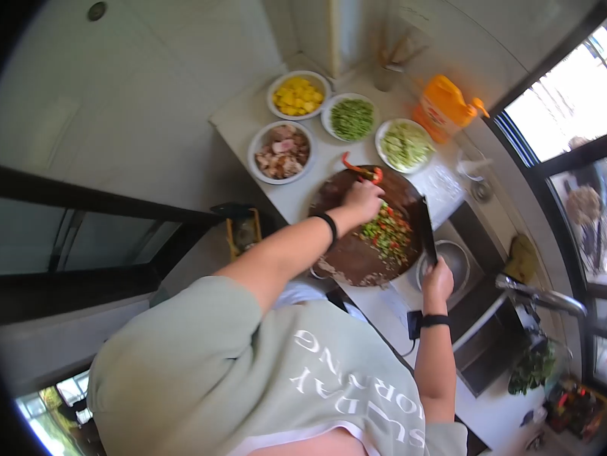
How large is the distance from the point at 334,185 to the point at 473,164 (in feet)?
1.464

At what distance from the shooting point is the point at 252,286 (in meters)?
0.304

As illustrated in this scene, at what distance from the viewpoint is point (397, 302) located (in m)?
0.623

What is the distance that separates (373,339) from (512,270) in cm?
56.2

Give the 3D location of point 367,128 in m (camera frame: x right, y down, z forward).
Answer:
(0.186, -0.296, 0.633)

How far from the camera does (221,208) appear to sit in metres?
0.993

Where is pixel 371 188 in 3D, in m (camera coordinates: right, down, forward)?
(0.167, -0.096, 0.552)

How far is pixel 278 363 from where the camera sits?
200 millimetres

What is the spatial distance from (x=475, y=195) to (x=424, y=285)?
376 millimetres

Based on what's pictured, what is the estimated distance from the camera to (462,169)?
1.804 feet

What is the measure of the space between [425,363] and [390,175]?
18.85 inches

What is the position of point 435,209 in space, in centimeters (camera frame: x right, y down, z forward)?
(37.6, -5.3, 59.4)

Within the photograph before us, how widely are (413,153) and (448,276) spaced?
358 millimetres

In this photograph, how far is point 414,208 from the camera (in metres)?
0.594

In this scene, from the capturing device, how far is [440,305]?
16.41 inches

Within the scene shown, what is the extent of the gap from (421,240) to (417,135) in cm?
30.8

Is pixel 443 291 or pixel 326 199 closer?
pixel 443 291

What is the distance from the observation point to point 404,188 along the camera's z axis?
59.6 cm

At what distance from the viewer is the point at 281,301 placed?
0.516 m
